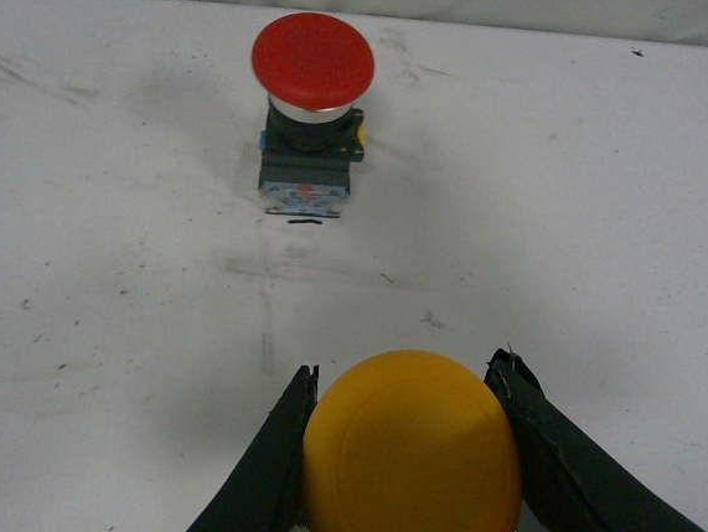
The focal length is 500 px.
Estimate the distance between the camera and point column 263, row 5.

26.4 centimeters

Find which of point column 197, row 437 and point column 51, row 168 lies farther from the camera.

point column 51, row 168

Depth-wise, point column 351, row 445 or point column 63, row 175: which comes first?

point column 351, row 445

Could you check if point column 429, row 287 is closer to the camera than 8.9 centimeters?

no

Estimate the distance between the camera and point column 508, row 41.

27.9 centimeters

